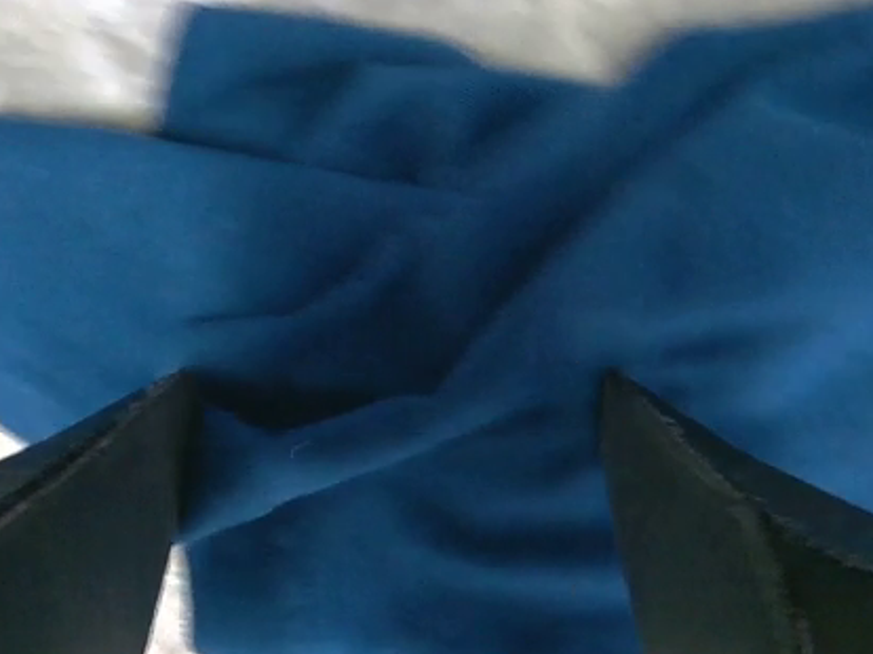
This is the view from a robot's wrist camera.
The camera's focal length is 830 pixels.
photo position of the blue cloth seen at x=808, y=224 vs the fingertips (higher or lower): Higher.
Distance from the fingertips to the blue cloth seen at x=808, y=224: 8 cm.
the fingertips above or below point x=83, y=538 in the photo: Above.
